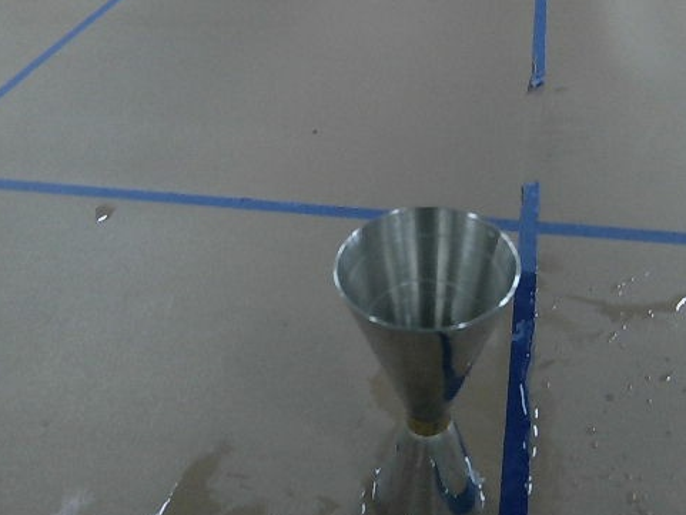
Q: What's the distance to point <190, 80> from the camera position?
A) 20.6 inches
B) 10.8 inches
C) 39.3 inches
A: A)
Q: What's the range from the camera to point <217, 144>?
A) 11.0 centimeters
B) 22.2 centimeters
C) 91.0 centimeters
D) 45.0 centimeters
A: D)
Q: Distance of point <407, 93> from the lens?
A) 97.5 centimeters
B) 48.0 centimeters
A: B)
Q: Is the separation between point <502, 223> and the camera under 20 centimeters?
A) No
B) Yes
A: A)
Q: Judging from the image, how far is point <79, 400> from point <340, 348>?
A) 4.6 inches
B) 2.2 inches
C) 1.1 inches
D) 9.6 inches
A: A)
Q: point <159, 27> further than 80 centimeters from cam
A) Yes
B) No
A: B)
